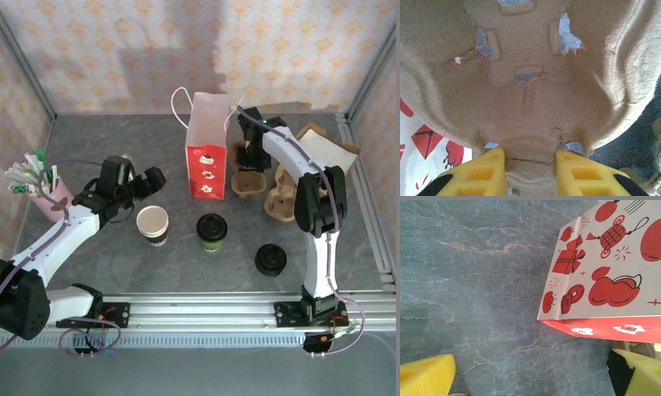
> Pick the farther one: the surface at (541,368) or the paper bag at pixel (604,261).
surface at (541,368)
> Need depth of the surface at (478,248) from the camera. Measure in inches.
9.3
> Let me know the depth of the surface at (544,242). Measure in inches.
12.5
